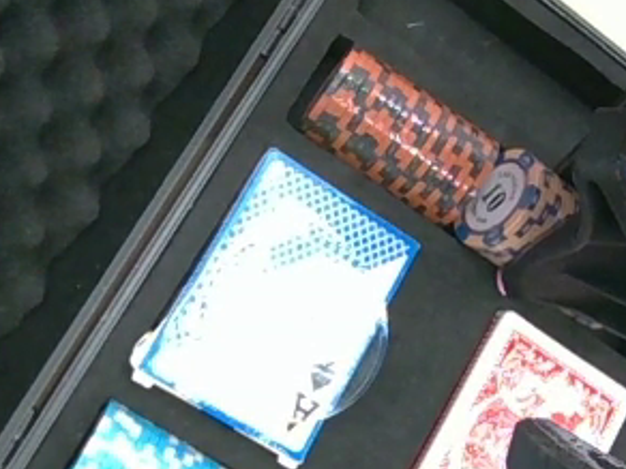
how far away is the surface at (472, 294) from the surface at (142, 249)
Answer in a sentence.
The straight-line distance between the surface at (142, 249) and the surface at (472, 294) is 125 millimeters.
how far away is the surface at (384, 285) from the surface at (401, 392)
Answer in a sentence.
The straight-line distance between the surface at (401, 392) and the surface at (384, 285) is 41 millimeters.
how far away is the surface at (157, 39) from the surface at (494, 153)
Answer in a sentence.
The straight-line distance between the surface at (494, 153) and the surface at (157, 39) is 127 millimeters.
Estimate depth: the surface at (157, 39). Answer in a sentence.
Relative to the camera, the surface at (157, 39) sits at a depth of 316 millimeters.
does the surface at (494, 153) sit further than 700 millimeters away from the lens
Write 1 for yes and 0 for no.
0
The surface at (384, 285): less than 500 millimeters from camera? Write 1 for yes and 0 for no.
1
